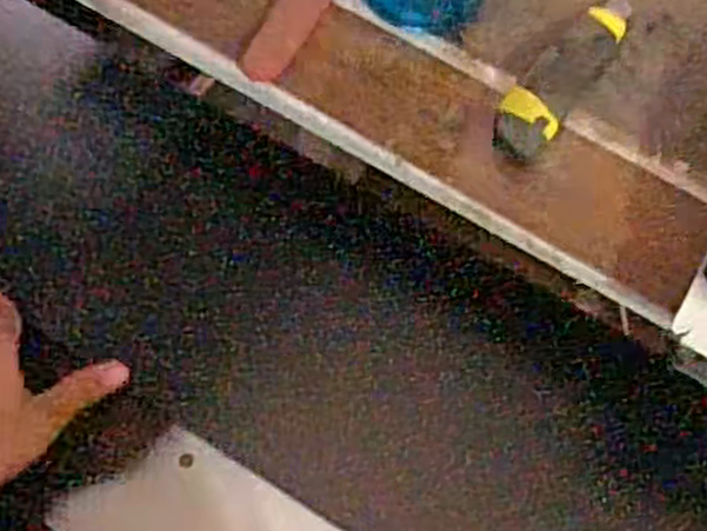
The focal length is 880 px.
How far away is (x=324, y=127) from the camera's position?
0.563 meters

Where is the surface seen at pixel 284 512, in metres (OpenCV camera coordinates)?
(-0.042, 0.157, 0.572)

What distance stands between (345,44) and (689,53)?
0.755 feet

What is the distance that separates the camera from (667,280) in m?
0.505

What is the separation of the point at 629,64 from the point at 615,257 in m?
0.143

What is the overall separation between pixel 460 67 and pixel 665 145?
0.470 ft

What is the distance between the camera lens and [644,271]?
509 millimetres

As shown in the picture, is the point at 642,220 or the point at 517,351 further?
the point at 517,351

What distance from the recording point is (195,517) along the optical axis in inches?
22.34

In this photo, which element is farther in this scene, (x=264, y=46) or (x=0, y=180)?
(x=0, y=180)

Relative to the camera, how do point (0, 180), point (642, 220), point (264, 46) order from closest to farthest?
point (642, 220) → point (264, 46) → point (0, 180)

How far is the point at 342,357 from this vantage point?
61.7 cm

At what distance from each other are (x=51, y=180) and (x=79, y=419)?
182 mm

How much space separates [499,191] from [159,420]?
0.266 m

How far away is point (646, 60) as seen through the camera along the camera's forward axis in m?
0.568

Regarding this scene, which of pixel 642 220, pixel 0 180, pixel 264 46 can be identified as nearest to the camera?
pixel 642 220

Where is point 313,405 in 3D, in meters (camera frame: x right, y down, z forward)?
(-0.026, 0.095, 0.610)

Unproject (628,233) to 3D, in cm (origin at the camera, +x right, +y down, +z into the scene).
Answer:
(16.8, -1.9, 52.1)

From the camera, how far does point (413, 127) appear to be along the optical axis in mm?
562

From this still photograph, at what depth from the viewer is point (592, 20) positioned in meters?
0.579

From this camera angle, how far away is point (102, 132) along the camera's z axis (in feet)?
2.158

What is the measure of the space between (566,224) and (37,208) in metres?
0.372
